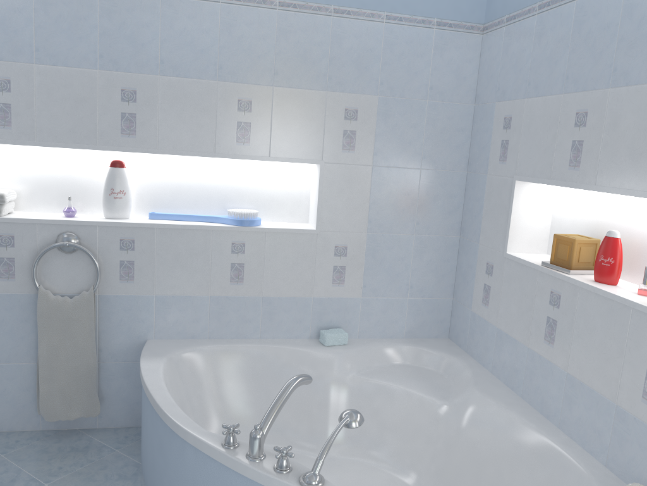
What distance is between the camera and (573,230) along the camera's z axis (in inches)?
91.3

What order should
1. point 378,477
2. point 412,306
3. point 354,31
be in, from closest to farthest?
1. point 378,477
2. point 354,31
3. point 412,306

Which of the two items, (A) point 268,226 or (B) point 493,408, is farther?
(A) point 268,226

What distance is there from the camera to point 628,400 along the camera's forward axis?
5.71ft

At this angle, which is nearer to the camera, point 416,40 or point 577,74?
point 577,74

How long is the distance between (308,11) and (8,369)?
7.00 ft

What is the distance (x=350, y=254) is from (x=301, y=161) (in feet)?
1.74

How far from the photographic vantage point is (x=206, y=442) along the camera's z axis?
1.81 m

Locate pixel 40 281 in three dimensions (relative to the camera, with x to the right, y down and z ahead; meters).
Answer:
(-1.28, 0.18, 2.53)

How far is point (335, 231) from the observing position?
2.77 metres

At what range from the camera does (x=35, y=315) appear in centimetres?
255

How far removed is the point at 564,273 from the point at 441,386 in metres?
0.82

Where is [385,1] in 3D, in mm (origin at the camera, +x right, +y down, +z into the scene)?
(291, -1126, 2616)

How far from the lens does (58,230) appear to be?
250 cm

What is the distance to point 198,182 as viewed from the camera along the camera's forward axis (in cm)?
278

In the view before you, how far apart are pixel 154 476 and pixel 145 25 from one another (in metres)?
1.86

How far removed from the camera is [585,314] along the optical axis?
195 cm

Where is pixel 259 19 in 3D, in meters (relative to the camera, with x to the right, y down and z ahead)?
(-0.29, -1.00, 2.52)

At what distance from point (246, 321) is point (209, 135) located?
91 centimetres

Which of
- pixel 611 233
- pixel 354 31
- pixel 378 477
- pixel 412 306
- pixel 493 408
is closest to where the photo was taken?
pixel 611 233

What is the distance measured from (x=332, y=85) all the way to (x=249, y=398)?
5.01 ft

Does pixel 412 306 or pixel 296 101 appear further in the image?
pixel 412 306

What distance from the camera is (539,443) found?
2022 millimetres
